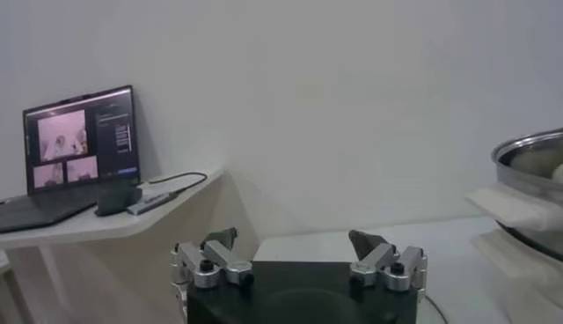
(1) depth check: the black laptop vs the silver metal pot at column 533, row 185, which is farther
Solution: Measured from the camera, the farther of the black laptop and the silver metal pot at column 533, row 185 is the black laptop.
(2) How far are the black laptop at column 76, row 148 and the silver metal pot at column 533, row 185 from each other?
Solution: The distance from the black laptop at column 76, row 148 to the silver metal pot at column 533, row 185 is 94.2 centimeters.
